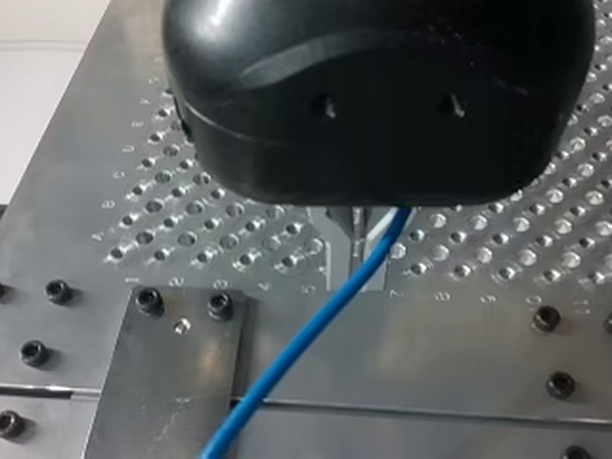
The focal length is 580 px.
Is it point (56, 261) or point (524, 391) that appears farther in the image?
point (56, 261)

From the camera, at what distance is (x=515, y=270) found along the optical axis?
268 mm

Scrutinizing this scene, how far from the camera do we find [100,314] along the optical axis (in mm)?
254

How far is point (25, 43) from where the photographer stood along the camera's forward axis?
1.546 m

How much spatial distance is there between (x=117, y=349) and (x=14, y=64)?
59.86 inches

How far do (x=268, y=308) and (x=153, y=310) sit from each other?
0.049 m

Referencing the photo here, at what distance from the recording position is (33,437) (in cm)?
22.1

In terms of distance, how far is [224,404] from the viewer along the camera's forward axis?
0.225 metres

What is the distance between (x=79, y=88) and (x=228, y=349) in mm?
203

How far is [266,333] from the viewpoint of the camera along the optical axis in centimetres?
24.8

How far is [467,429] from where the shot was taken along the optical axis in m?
0.222

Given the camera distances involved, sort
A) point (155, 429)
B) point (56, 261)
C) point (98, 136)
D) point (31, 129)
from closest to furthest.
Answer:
1. point (155, 429)
2. point (56, 261)
3. point (98, 136)
4. point (31, 129)

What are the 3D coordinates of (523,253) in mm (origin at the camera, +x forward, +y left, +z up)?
(275, -103, -11)

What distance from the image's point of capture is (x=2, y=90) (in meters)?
1.451

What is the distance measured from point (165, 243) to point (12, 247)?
72 mm

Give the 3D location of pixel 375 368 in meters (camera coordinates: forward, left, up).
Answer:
(0.238, -0.029, -0.057)

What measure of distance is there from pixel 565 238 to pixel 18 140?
133.3cm

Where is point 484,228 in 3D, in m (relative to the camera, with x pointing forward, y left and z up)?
(0.284, -0.087, 0.000)

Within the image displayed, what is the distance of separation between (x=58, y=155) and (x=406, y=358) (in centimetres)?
21.2

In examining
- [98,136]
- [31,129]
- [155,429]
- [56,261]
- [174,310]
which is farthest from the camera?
[31,129]

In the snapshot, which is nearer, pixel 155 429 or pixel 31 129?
pixel 155 429

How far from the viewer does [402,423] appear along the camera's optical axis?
0.731 ft

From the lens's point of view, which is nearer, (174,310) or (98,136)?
(174,310)
